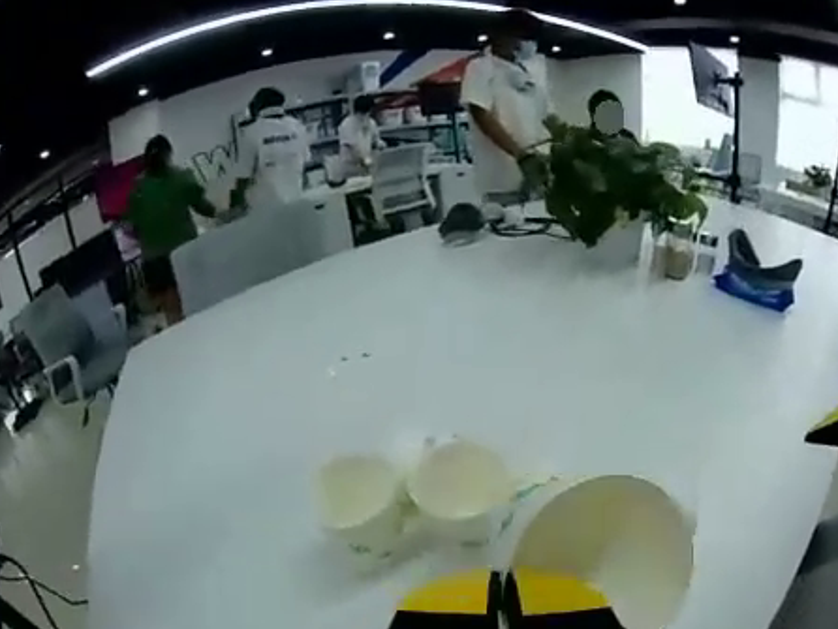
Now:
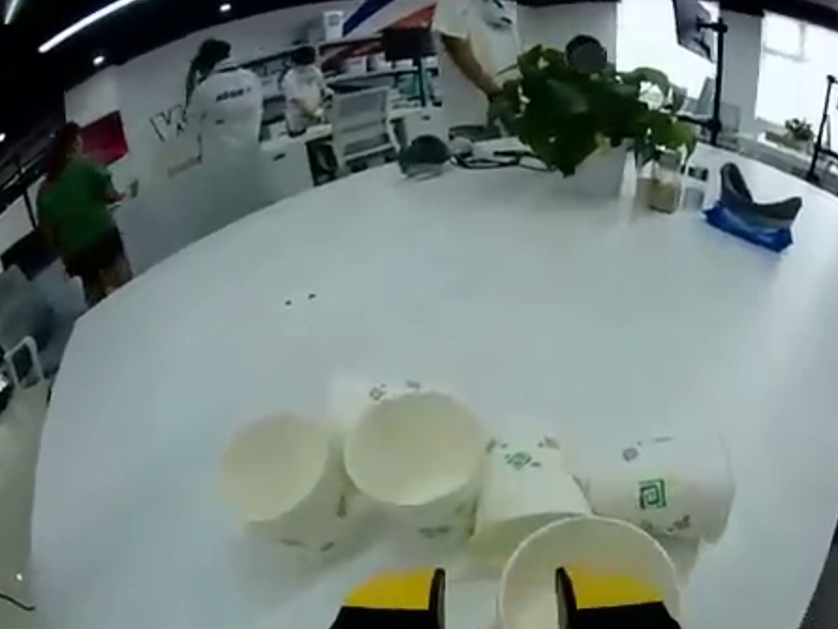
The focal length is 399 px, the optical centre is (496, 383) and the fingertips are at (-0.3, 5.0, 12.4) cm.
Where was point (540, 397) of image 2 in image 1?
[560, 448]
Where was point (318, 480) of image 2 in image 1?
[386, 503]
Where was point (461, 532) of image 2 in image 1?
[491, 546]
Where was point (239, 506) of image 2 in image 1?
[324, 517]
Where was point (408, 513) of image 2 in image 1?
[457, 526]
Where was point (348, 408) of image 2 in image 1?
[408, 452]
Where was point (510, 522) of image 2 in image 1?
[530, 538]
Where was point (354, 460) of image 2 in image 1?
[415, 489]
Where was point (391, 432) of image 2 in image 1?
[445, 471]
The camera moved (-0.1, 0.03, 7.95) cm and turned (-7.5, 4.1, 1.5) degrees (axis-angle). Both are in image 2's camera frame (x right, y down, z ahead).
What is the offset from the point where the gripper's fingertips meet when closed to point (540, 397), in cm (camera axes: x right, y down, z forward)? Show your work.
Match in image 1: (560, 448)
Lens distortion: too large to triangulate
Depth ≈ 33.3 cm
Right of the camera = (x - centre x) · depth / focal length = (540 - 496) · 33.3 / 399 = 3.7 cm
Down from the camera = (y - centre y) · depth / focal length = (397 - 383) · 33.3 / 399 = 1.2 cm
From the fingertips = (right, down, depth) - fingertips = (3.7, 1.2, 33.3) - (-0.3, 5.0, 12.4) = (4.0, -3.8, 20.9) cm
Between the fingers? no
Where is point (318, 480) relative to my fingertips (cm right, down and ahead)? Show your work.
Match in image 1: (386, 503)
Lens distortion: too large to triangulate
Depth ≈ 18.5 cm
Right of the camera ≈ -9.1 cm
Down from the camera ≈ 4.9 cm
From the fingertips = (right, down, depth) - fingertips = (-9.1, 4.9, 18.5) - (-0.3, 5.0, 12.4) = (-8.8, -0.1, 6.1) cm
Between the fingers? no
